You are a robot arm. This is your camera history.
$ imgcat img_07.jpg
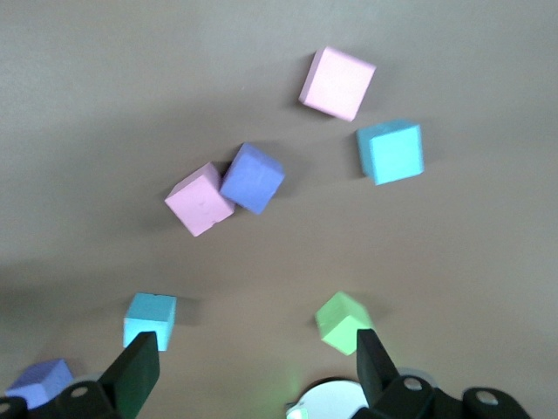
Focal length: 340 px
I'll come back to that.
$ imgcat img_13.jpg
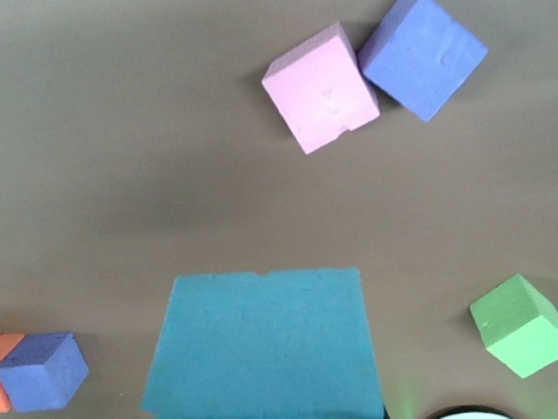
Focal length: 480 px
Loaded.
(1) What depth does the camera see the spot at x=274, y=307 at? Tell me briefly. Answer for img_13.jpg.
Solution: It's roughly 14.7 centimeters from the lens.
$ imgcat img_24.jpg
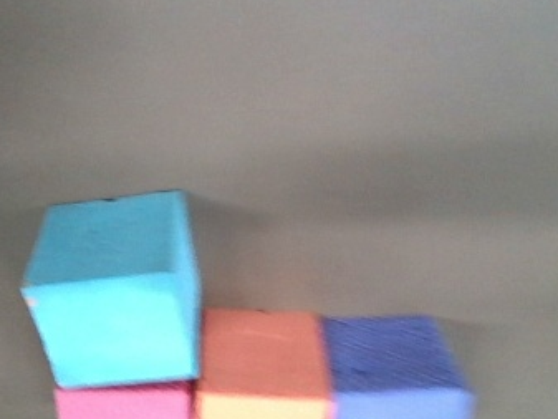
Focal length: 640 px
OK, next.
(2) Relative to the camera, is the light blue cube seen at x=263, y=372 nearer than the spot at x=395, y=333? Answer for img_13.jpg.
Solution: Yes
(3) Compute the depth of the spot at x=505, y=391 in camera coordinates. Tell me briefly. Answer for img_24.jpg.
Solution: The depth is 38.7 centimeters.
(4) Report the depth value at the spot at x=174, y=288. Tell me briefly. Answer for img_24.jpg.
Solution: 24.6 centimeters or so.
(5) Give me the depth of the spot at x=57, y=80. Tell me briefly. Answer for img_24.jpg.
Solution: Roughly 25.7 centimeters from the viewpoint.
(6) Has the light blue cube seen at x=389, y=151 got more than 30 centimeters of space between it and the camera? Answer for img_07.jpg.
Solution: Yes
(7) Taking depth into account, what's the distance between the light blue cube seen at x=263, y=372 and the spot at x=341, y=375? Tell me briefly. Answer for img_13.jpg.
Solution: roughly 2.1 centimeters
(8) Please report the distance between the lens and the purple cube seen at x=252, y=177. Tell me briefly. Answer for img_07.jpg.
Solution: I'd say 40.9 centimeters.
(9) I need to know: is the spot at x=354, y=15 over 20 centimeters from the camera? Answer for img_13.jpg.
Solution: Yes
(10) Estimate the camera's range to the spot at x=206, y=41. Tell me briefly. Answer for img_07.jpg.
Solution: 39.6 centimeters, roughly.
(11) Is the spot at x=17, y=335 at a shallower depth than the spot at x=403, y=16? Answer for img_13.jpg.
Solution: No
